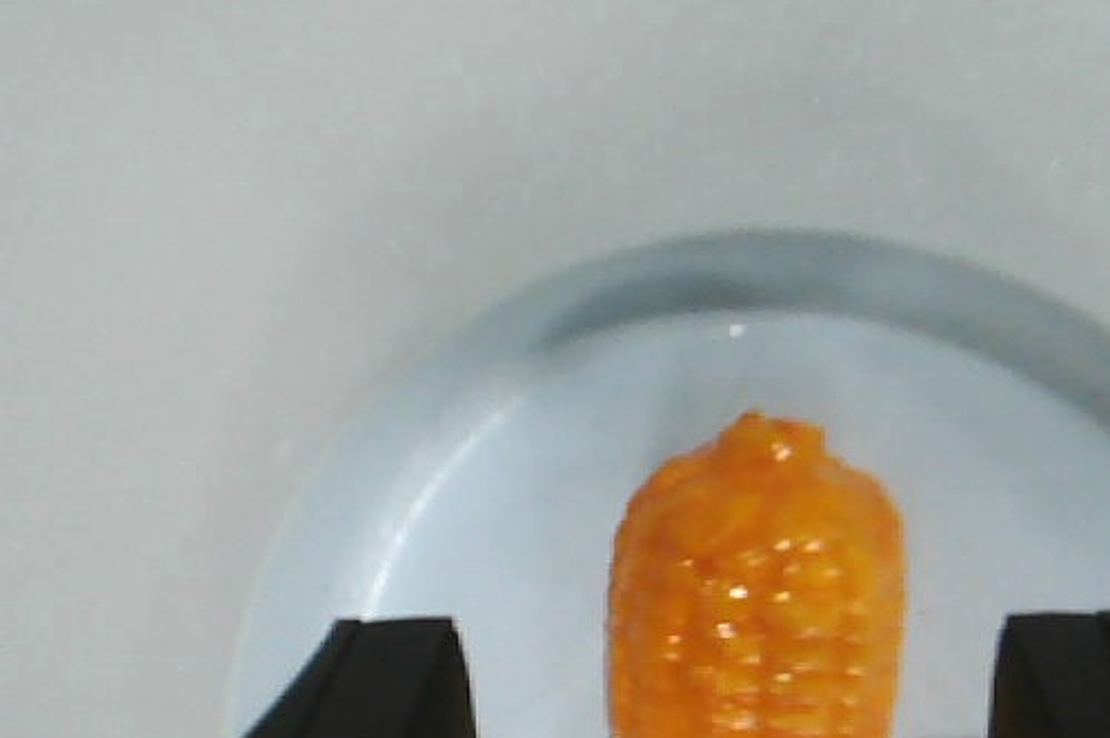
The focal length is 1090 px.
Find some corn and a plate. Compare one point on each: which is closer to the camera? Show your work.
Corn: at (759, 554), depth ~ 14.6 cm
Plate: at (1059, 476), depth ~ 17.8 cm
Depths: 14.6 < 17.8
Closer: corn
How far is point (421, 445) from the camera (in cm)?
19.1
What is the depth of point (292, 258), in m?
0.20
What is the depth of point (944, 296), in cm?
17.1
